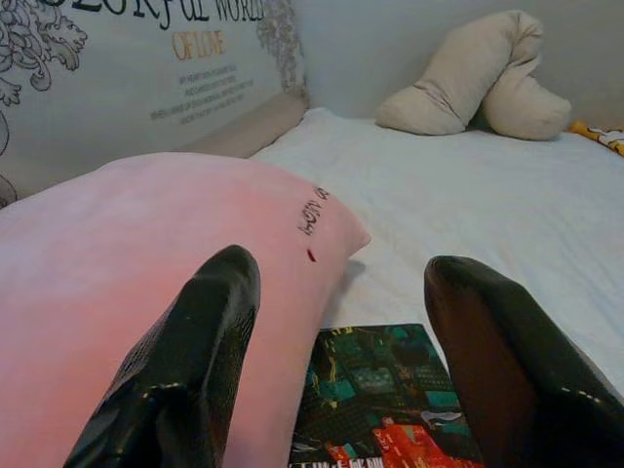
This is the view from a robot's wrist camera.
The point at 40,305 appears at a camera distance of 17.3 cm.
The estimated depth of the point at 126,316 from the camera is 17.4 cm.
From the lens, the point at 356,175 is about 72.9 cm away.
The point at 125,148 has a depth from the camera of 52.5 cm.
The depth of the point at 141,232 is 22.9 cm.
